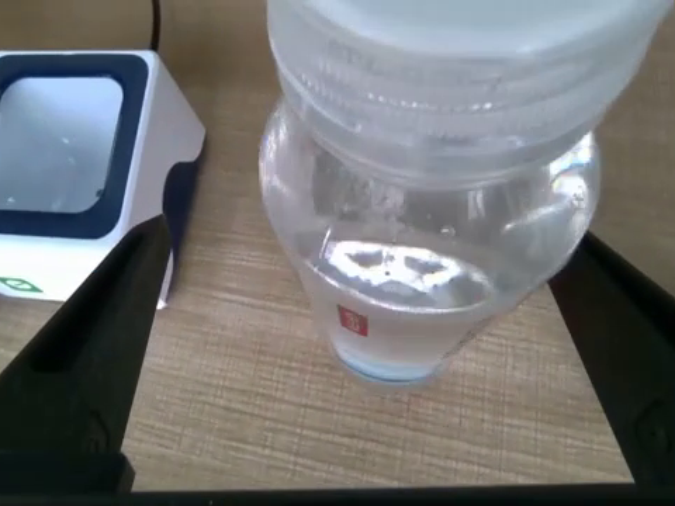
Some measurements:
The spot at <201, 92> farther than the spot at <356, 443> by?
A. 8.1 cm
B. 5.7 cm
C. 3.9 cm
A

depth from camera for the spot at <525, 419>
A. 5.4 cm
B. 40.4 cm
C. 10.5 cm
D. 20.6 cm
D

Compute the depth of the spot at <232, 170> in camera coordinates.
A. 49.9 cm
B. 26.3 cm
B

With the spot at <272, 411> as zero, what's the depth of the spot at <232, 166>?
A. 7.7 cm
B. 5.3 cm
B

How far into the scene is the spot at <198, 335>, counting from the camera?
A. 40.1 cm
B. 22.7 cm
B

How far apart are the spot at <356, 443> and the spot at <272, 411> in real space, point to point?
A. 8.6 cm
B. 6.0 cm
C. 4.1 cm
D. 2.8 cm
C

